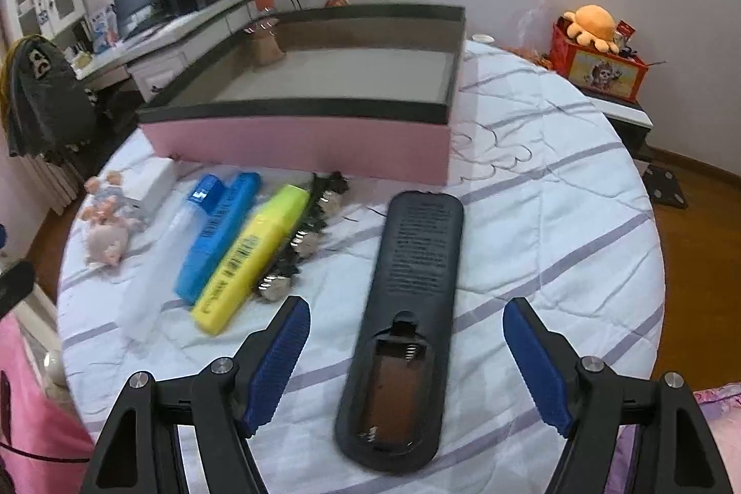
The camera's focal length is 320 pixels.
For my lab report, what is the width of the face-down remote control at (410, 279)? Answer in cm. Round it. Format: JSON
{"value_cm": 4}

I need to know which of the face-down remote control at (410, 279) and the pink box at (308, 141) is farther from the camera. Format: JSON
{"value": "pink box"}

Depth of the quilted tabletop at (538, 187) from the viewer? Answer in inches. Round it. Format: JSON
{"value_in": 8}

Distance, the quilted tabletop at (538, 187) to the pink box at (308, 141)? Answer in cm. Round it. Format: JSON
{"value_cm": 16}

